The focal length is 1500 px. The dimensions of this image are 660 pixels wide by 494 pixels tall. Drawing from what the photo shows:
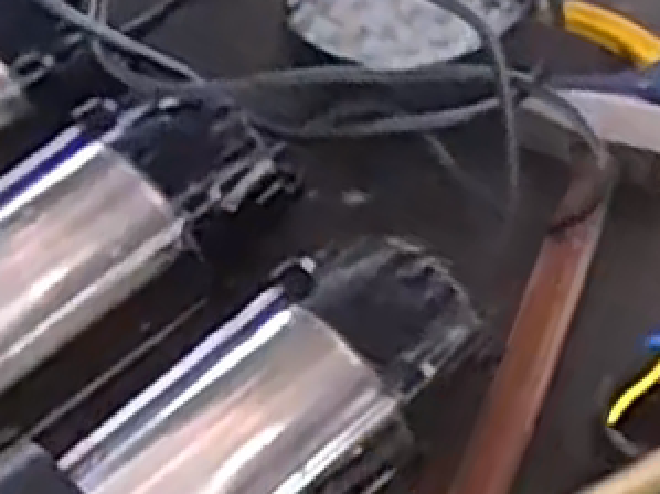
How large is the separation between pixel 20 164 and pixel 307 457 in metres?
0.204

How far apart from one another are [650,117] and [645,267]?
78 millimetres

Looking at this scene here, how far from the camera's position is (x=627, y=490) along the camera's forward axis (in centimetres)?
40.8

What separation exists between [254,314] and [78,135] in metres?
0.133

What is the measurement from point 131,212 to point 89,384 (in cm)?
8.4

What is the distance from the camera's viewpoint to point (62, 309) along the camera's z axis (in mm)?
680

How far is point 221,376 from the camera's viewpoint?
64.4 cm

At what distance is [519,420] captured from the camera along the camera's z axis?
68.3 cm

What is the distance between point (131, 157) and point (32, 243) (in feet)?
0.200

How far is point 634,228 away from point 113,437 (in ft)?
0.992

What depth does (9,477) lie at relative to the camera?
53.7 centimetres

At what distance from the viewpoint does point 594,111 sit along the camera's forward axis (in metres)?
0.760

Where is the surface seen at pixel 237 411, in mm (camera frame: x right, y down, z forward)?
(-39, 70, 640)

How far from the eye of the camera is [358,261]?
2.182 ft

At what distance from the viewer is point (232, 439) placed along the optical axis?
638 millimetres

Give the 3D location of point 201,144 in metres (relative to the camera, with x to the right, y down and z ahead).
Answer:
(-0.059, -0.048, 0.715)

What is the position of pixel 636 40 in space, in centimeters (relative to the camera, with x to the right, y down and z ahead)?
(16.8, -11.3, 81.4)

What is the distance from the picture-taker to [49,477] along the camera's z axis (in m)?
0.537
